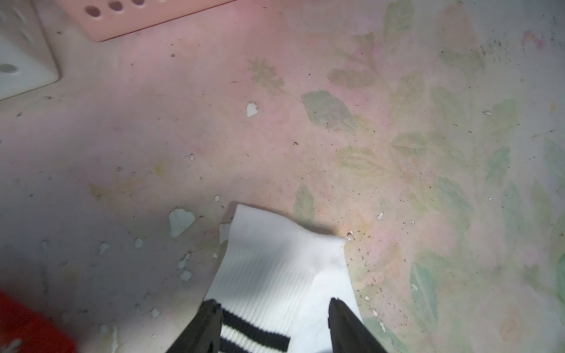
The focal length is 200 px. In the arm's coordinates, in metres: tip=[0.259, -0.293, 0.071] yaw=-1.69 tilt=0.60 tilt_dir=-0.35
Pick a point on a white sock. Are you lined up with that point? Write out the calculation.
White sock: at (279, 259)
Going straight down, the gripper lands at: (264, 268)
Offset right in the image ≈ 0.011 m
Offset up in the image ≈ 0.005 m
Image right, in the arm's axes = (cos(yaw), sin(yaw)) = (cos(-1.69), sin(-1.69)) = (-0.119, -0.993)
Image up, in the arm's axes = (-sin(yaw), cos(yaw)) = (0.993, -0.119)
Move = offset right · image right + offset up · image up = 0.011 · (-0.119, -0.993) + 0.005 · (0.993, -0.119) = (0.004, -0.012) m
Goal = tip + move = (0.259, -0.293) + (0.004, -0.012) = (0.263, -0.305) m
Distance to move = √(0.004² + (-0.012)²) = 0.013 m
Lined up (within 0.02 m)? 0.013 < 0.02, so yes
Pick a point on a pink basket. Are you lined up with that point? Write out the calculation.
Pink basket: at (106, 18)
Going straight down, the gripper lands at: (264, 268)
Offset right in the image ≈ -0.108 m
Offset up in the image ≈ 0.162 m
Image right, in the arm's axes = (cos(yaw), sin(yaw)) = (cos(-1.69), sin(-1.69)) = (-0.119, -0.993)
Image up, in the arm's axes = (-sin(yaw), cos(yaw)) = (0.993, -0.119)
Move = offset right · image right + offset up · image up = -0.108 · (-0.119, -0.993) + 0.162 · (0.993, -0.119) = (0.174, 0.088) m
Goal = tip + move = (0.259, -0.293) + (0.174, 0.088) = (0.433, -0.205) m
Distance to move = √(0.174² + 0.088²) = 0.195 m
Lined up (within 0.02 m)? 0.195 ≥ 0.02, so no
